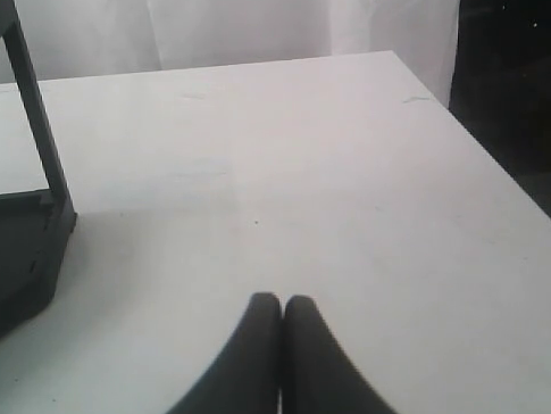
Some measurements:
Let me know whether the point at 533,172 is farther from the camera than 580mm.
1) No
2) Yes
2
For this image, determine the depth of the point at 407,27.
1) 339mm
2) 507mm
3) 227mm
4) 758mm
4
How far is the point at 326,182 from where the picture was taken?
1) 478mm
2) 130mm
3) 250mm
1
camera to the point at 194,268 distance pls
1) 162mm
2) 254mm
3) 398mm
3
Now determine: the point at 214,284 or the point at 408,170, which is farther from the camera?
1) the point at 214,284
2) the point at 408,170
2
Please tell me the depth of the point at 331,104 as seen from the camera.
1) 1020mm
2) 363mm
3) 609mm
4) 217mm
3
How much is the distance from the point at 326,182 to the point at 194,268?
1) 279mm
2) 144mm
2
